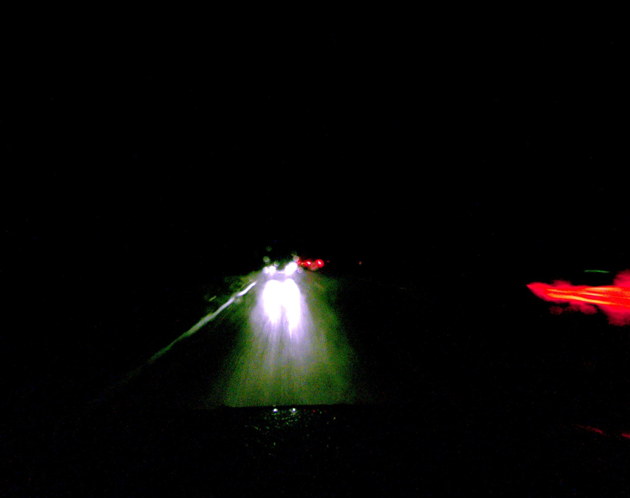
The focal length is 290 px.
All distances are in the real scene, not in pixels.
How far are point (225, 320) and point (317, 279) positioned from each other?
1453 centimetres

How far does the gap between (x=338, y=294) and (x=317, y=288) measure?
9.09ft

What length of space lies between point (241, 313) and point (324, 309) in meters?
2.67

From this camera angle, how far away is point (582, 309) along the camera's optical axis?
10.9 ft

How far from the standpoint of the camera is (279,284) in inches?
736

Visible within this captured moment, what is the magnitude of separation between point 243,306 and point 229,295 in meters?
2.29

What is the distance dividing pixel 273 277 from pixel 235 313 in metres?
15.5

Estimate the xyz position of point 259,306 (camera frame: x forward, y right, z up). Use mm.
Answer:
(10165, -2031, -2087)

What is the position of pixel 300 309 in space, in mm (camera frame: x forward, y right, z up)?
(9406, -528, -1984)

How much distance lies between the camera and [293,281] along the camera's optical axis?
68.4ft

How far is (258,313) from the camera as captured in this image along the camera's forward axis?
876 cm

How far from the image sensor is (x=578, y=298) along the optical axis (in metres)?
3.58

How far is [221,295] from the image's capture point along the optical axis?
463 inches

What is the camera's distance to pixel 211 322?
7.61 m

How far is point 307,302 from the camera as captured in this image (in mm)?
10959

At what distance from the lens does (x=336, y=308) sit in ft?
30.6

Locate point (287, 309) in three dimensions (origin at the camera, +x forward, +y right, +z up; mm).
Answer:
(9440, -949, -2002)
